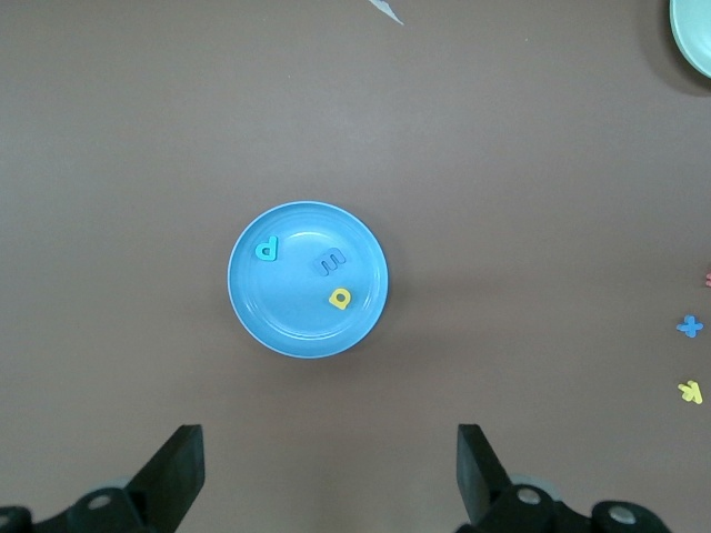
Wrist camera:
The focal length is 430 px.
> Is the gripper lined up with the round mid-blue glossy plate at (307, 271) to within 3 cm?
no
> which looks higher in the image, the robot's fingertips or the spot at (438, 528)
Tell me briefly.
In the image, the robot's fingertips appear higher than the spot at (438, 528).
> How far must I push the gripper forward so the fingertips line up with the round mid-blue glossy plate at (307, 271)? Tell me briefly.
38.9 cm in the pointing direction.
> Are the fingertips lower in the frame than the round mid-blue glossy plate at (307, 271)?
Yes.
